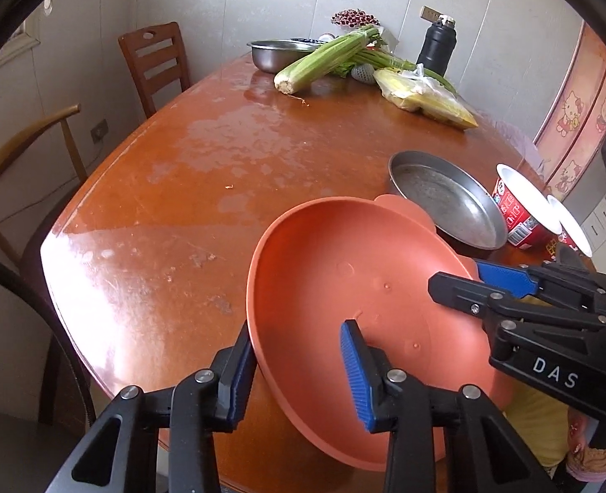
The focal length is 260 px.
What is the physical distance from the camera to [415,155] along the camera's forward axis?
25.0cm

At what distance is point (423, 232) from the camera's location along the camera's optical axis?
0.510 feet

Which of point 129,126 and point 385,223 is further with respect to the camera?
point 129,126

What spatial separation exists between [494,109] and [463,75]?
0.304 m

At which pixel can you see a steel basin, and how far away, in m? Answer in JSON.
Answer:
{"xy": [279, 52], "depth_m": 0.393}

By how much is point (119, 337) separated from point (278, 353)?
0.093m

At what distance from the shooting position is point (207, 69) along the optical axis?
0.972m

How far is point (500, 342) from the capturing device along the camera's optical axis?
0.067m

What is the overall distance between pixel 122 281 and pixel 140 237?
1.45 inches

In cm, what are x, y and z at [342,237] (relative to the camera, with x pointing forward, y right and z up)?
(16.1, 2.5, 0.5)

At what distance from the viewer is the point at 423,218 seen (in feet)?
0.548

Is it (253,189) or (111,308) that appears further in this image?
(253,189)

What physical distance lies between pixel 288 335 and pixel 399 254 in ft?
0.297

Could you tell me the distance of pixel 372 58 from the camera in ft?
1.539

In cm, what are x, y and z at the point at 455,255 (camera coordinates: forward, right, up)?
(14.5, 9.8, -0.4)

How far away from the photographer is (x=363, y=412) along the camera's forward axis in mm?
67

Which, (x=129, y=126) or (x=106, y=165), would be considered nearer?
(x=106, y=165)

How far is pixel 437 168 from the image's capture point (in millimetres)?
259
